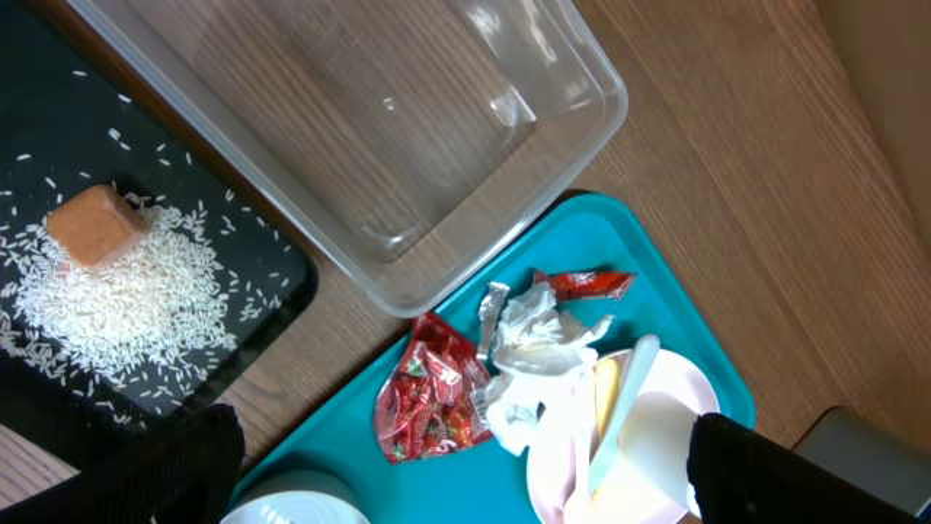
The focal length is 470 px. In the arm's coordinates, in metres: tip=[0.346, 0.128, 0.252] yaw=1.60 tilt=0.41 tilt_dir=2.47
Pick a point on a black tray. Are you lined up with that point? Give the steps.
Black tray: pixel (63, 108)
Where the gripper would land: (381, 281)
Error right in the picture ≈ -0.177 m
Error up in the picture ≈ 0.095 m
Picture right, in the arm's axes = (cos(yaw), sin(yaw)) = (cos(1.60), sin(1.60)) = (-0.029, 1.000)
Picture up, in the arm's axes = (-sin(yaw), cos(yaw)) = (-1.000, -0.029)
Move = error right × picture right + error up × picture up = -0.177 × (-0.029, 1.000) + 0.095 × (-1.000, -0.029) = (-0.090, -0.180) m
New position = tip + move = (0.346, 0.128) + (-0.090, -0.180) = (0.256, -0.052) m
Length of the move = √((-0.090)² + (-0.180)²) = 0.201 m
Lined up (within 0.02 m)? 0.201 ≥ 0.02, so no
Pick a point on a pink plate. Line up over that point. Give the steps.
Pink plate: pixel (637, 502)
Where the gripper would land: (381, 281)
Error right in the picture ≈ 0.231 m
Error up in the picture ≈ -0.228 m
Picture right, in the arm's axes = (cos(yaw), sin(yaw)) = (cos(1.60), sin(1.60)) = (-0.029, 1.000)
Picture up, in the arm's axes = (-sin(yaw), cos(yaw)) = (-1.000, -0.029)
Move = error right × picture right + error up × picture up = 0.231 × (-0.029, 1.000) + (-0.228) × (-1.000, -0.029) = (0.221, 0.238) m
New position = tip + move = (0.346, 0.128) + (0.221, 0.238) = (0.567, 0.366) m
Length of the move = √(0.221² + 0.238²) = 0.325 m
Lined up before moving (within 0.02 m)? 0.325 ≥ 0.02, so no
